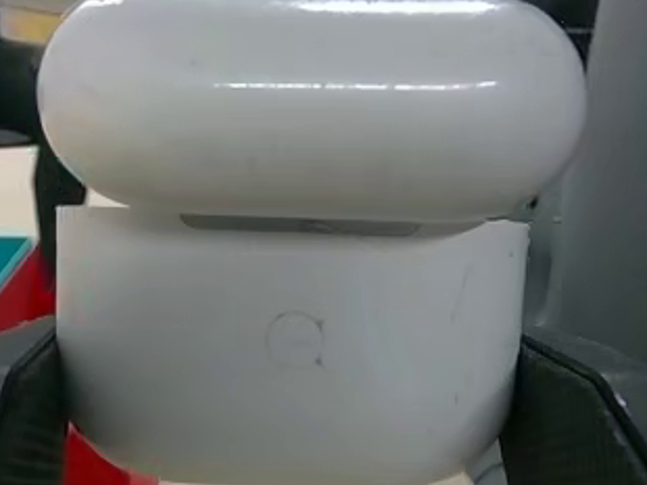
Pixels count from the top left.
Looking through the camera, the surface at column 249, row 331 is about 8.4cm away.
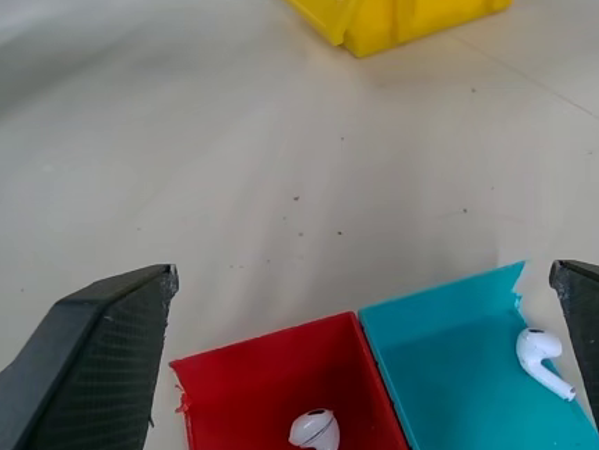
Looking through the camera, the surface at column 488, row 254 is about 25.7cm away.
